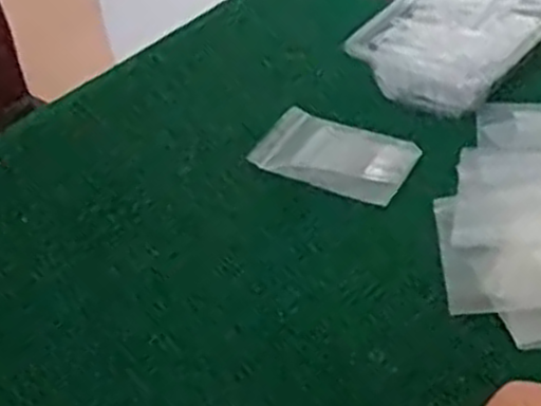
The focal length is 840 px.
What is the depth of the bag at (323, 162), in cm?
67.1
